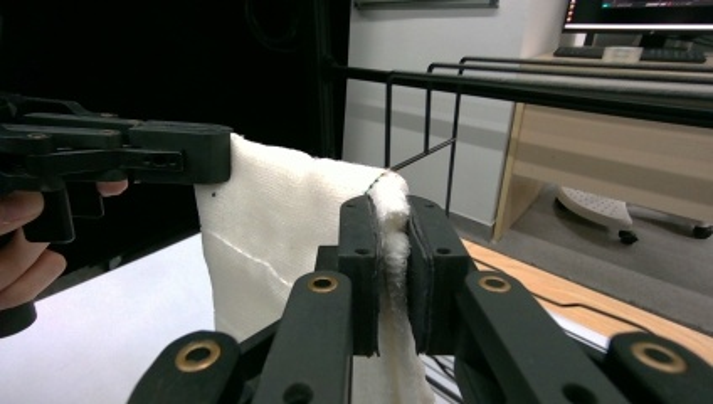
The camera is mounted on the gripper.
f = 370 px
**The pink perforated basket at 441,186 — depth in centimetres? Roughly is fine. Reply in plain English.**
No pink perforated basket in view, so I can't say.

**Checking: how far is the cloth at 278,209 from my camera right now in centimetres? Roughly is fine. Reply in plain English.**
16 cm, roughly.

